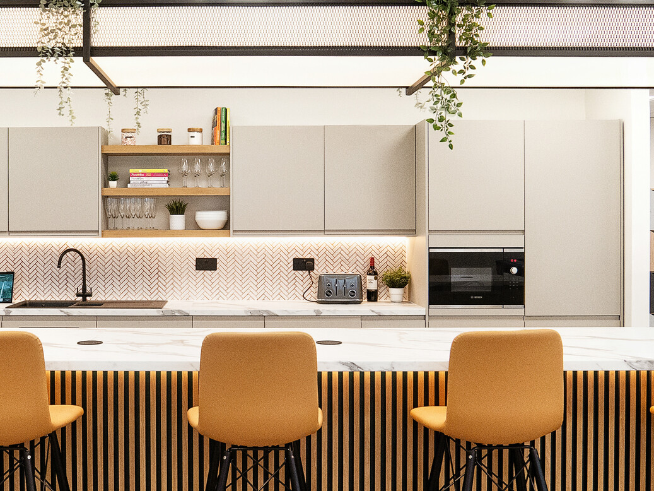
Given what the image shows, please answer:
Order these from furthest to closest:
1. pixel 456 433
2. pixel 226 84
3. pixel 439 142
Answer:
pixel 439 142
pixel 226 84
pixel 456 433

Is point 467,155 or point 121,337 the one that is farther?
point 467,155

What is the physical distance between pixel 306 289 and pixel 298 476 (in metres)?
3.32

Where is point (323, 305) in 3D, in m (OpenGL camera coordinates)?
(-0.04, -0.43, -5.60)

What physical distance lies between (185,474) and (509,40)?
86.0 inches

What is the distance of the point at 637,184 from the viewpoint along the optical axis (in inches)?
218

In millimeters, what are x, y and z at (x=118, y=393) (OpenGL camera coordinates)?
(-830, -586, -3035)

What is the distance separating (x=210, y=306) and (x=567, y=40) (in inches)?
118

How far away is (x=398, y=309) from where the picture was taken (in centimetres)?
542

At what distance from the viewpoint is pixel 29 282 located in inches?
226

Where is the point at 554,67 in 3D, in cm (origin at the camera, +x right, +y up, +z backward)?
(98, 77, -358)

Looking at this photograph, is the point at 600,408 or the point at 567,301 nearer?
the point at 600,408

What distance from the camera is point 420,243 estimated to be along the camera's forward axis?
5.60m

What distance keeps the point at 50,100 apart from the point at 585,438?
452 cm

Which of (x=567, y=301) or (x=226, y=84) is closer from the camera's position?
(x=226, y=84)

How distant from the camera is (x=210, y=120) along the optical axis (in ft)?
19.7

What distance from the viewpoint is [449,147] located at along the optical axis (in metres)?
4.79

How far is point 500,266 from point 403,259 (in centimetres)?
77

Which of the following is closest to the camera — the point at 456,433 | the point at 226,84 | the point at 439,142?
the point at 456,433

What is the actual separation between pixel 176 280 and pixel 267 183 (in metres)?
1.03

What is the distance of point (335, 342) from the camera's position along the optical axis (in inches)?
128

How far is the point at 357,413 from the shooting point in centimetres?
310

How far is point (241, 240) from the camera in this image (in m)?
5.88
